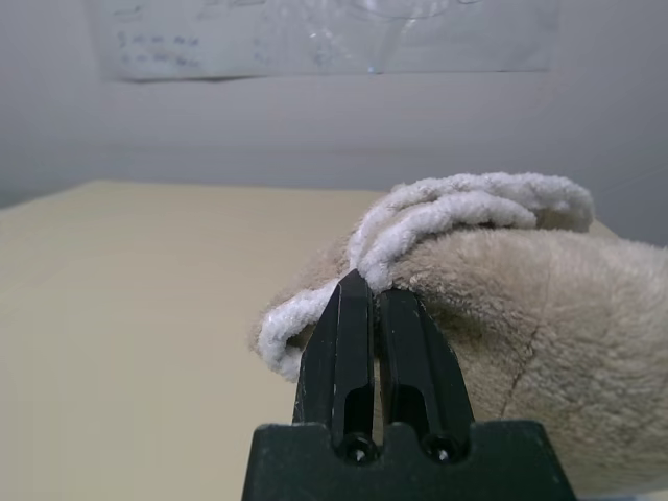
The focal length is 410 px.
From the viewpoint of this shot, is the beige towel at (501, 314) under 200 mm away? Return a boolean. True
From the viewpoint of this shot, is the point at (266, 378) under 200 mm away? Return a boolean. False
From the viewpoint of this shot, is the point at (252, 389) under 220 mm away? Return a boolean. False
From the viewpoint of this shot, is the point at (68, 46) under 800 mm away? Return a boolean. False
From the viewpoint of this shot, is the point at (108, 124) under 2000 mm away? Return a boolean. True
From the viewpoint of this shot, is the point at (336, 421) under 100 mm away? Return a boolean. True
